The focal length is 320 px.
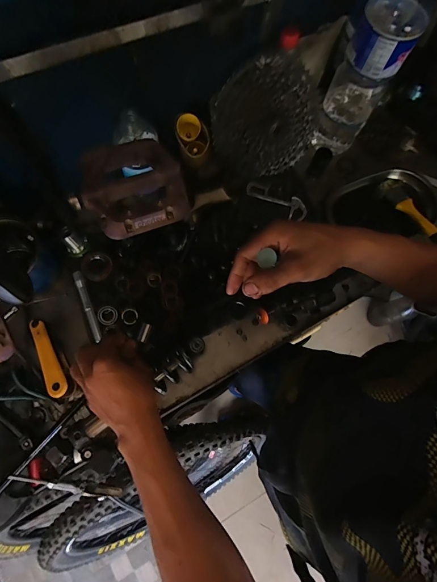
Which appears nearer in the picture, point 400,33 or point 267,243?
point 267,243

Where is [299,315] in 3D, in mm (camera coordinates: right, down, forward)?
(141, 42, 549)

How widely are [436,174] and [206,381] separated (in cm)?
61.7

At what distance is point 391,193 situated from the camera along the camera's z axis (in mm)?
618

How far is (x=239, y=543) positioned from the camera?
3.888 feet

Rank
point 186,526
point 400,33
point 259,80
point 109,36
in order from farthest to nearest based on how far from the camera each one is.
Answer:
point 259,80 > point 400,33 > point 109,36 > point 186,526

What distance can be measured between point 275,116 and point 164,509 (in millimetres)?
586

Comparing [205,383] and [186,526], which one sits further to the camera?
[205,383]

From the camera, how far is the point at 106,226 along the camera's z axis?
0.29 meters

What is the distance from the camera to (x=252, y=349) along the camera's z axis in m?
0.54

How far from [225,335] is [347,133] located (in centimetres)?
48.9

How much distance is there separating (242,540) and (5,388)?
113.3cm

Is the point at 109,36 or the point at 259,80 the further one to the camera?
the point at 259,80

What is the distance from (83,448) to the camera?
43.3 centimetres

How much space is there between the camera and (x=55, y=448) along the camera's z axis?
0.46 meters

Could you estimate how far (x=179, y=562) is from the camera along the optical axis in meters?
0.29

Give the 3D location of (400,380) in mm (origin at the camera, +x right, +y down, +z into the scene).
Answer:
(172, 84, 298)

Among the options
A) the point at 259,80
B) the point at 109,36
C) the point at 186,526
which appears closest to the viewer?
the point at 186,526

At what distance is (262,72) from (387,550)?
0.61 meters

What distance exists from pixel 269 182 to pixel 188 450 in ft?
1.94

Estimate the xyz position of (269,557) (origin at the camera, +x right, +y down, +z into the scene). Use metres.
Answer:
(0.187, 0.981, 1.159)

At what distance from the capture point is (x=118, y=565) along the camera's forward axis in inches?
44.97

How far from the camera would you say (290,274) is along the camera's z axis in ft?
1.07
